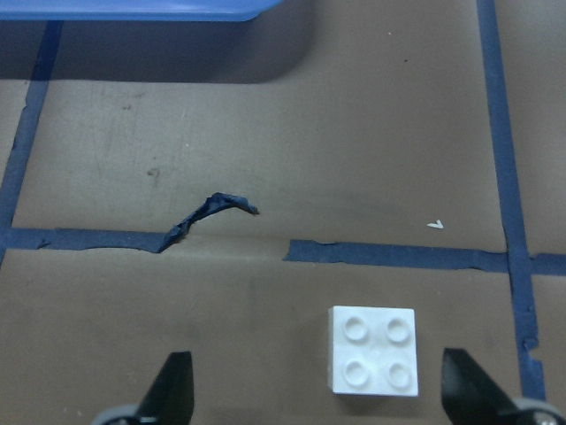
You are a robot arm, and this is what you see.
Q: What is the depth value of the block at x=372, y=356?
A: 15.5 cm
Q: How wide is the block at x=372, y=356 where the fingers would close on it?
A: 3.3 cm
